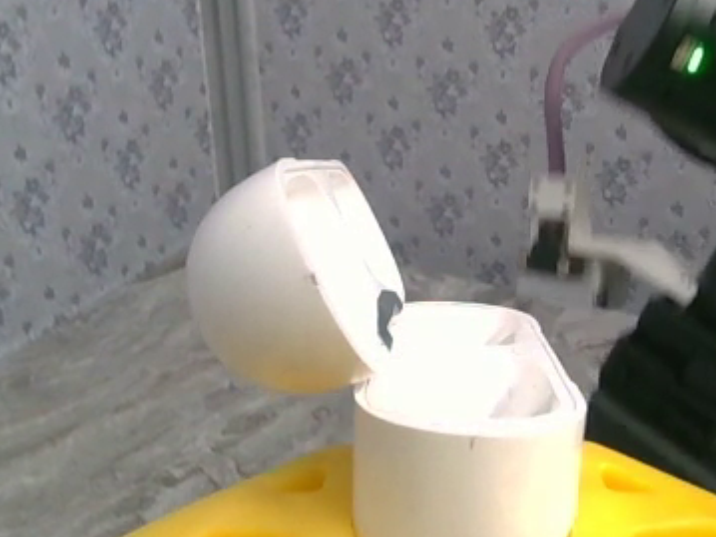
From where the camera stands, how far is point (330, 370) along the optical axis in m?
0.07

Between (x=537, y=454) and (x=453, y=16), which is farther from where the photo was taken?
(x=453, y=16)

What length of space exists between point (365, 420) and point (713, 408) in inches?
8.69

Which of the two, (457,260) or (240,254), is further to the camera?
(457,260)

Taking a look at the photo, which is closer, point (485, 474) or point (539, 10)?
point (485, 474)

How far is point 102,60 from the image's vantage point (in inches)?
28.21

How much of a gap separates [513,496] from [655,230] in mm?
705

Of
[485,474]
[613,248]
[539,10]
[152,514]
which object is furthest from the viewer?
[539,10]

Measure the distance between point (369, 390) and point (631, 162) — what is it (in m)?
0.68

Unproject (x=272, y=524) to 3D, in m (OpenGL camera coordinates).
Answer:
(-0.008, -0.023, -0.074)

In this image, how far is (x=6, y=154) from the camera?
659mm

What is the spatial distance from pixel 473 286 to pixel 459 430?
2.256 feet

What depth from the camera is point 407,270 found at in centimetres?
77.6

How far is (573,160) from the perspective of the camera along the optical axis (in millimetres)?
723

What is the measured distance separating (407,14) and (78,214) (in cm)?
36.0

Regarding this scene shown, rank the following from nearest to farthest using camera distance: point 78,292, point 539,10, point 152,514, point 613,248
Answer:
point 613,248 < point 152,514 < point 539,10 < point 78,292

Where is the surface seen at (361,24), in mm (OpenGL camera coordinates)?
(5, 244, -770)

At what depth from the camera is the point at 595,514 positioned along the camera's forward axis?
7.2cm

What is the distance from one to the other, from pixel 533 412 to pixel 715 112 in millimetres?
195

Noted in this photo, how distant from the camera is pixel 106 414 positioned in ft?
1.93

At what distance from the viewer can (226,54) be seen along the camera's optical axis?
807mm

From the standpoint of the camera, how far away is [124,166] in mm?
772

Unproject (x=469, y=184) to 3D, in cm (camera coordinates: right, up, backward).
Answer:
(11.5, 8.6, -78.9)
